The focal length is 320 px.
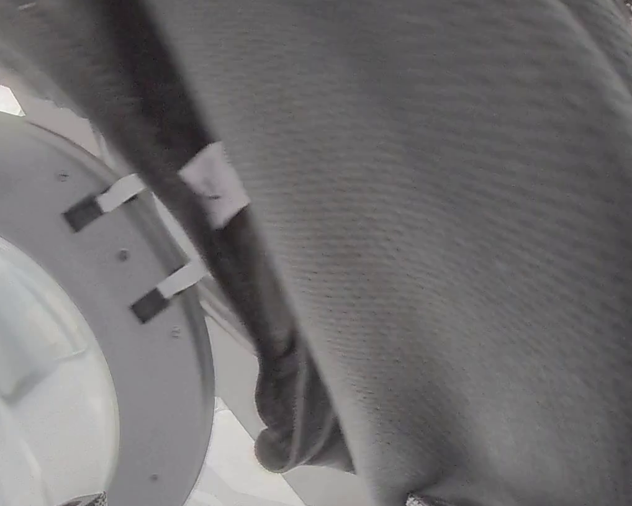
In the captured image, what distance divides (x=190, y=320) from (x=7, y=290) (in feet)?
0.427

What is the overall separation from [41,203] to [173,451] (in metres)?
0.208

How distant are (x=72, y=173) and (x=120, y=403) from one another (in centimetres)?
16.5

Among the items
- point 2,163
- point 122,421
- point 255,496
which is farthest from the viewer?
point 255,496

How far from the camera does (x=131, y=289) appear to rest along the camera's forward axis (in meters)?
0.192

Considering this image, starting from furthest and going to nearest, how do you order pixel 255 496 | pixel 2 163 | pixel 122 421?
pixel 255 496
pixel 122 421
pixel 2 163

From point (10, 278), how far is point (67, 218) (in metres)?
0.055

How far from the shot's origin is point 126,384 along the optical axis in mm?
187

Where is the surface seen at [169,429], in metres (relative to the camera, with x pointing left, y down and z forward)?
(0.109, 0.132, 0.200)

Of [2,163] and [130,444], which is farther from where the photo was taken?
[130,444]

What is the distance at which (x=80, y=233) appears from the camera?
17.6cm

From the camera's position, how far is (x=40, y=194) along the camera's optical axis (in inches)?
6.45

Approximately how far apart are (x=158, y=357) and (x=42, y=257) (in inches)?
4.20

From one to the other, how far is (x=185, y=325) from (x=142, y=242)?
6.5 cm

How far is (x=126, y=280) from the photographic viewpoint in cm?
19.0

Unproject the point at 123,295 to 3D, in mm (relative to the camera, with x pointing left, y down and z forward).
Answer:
(127, 24, 189)

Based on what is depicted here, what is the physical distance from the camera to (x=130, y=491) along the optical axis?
0.180 meters

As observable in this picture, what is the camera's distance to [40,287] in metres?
0.161

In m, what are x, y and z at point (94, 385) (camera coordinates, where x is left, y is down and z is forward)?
(0.152, 0.086, 0.174)

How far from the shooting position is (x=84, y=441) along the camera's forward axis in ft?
0.529

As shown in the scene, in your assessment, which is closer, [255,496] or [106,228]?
[106,228]

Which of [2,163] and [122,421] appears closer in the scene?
[2,163]

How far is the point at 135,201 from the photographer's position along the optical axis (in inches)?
8.19
